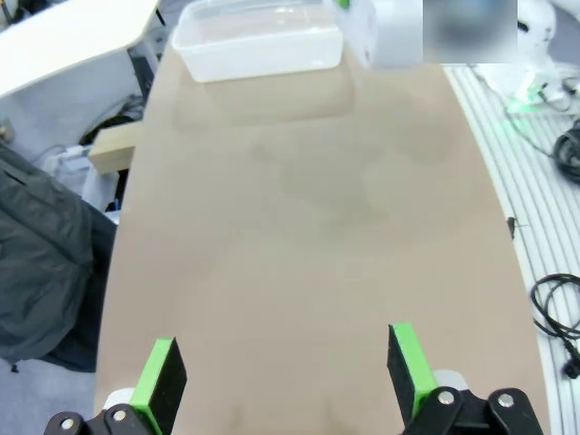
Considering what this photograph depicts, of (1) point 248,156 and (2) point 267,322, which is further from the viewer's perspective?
(1) point 248,156

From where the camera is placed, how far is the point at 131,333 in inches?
18.50

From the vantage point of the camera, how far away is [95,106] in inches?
87.54

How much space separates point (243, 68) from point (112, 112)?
72.51 inches

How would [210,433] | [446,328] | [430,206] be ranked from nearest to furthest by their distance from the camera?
[210,433] < [446,328] < [430,206]

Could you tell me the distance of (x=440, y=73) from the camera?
2.225 feet

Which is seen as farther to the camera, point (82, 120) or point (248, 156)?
point (82, 120)

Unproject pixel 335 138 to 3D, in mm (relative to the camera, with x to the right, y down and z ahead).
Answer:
(75, -129, 609)

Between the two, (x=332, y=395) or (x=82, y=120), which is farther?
(x=82, y=120)

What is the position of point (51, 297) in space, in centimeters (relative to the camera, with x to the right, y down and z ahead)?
(-40.9, 13.3, 55.0)

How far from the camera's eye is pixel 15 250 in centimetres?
48.8

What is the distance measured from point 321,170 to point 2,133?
2.90 m

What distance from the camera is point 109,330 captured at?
474 millimetres

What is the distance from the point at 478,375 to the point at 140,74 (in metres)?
1.97

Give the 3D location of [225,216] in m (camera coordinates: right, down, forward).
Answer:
(-0.095, -0.001, 0.552)

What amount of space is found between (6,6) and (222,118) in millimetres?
4422

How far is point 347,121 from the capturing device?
0.63 metres

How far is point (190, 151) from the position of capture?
24.63 inches

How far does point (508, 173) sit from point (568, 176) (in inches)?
6.26

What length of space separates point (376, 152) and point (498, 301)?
29.3 cm

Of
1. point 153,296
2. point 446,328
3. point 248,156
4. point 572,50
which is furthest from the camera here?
point 572,50

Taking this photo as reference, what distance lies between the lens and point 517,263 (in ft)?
1.54

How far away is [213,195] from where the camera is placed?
0.57 m
